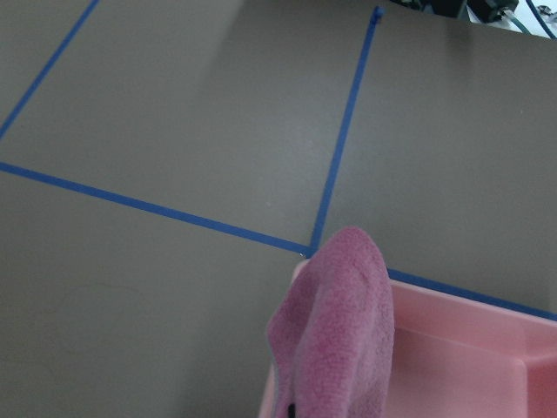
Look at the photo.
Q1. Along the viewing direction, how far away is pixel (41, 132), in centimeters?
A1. 48.9 cm

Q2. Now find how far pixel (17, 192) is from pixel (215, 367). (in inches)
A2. 11.7 in

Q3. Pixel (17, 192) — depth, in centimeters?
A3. 45.2 cm

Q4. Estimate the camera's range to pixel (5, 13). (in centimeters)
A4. 57.8 cm

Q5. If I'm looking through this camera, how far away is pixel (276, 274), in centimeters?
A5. 41.4 cm

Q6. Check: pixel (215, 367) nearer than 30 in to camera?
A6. yes

